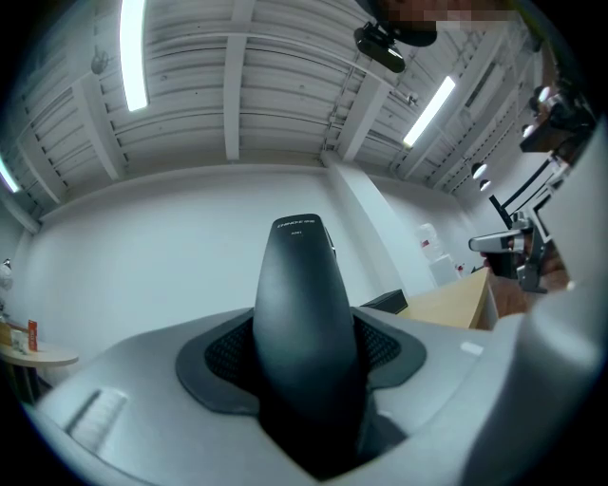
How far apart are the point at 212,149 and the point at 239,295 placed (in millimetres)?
1821

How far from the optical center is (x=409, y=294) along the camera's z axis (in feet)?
3.44

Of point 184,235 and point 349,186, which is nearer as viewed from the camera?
point 184,235

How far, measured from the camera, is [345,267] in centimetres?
136.3

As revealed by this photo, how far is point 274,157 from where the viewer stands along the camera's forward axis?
5.693ft

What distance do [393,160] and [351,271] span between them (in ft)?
8.88

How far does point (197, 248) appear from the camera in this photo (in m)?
1.06

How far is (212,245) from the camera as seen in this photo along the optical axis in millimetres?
1117

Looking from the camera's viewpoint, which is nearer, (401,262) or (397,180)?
(401,262)

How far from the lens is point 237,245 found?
46.53 inches

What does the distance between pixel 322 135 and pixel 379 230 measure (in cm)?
157.4

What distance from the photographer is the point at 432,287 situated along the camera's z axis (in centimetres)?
114.7

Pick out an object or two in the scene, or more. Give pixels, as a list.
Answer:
- handset [305, 313]

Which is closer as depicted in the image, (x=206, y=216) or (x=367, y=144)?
(x=206, y=216)

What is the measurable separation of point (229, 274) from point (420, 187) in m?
4.34

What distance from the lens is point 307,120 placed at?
5.051 ft

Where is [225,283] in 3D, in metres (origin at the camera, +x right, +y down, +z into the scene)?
(-0.612, 0.327, 1.023)

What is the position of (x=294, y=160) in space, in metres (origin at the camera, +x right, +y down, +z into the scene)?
(-0.131, -1.119, 1.817)
